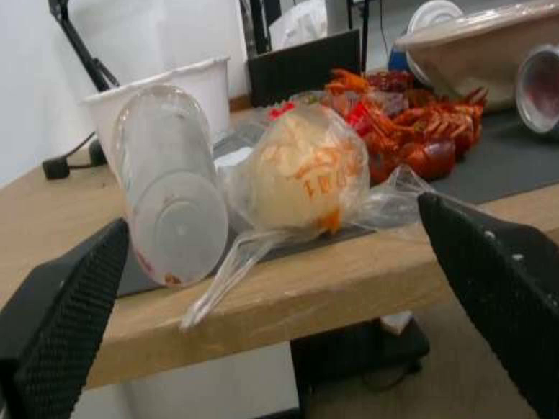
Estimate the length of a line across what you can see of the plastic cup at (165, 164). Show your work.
Actual size ≈ 14.1 cm
Edge pixels: (149, 87), (191, 283)
Size in the image = √((191 − 149)² + (283 − 87)²) = 200 px
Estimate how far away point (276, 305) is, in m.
0.18
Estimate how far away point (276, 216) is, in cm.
20.6
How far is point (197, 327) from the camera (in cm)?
18.6
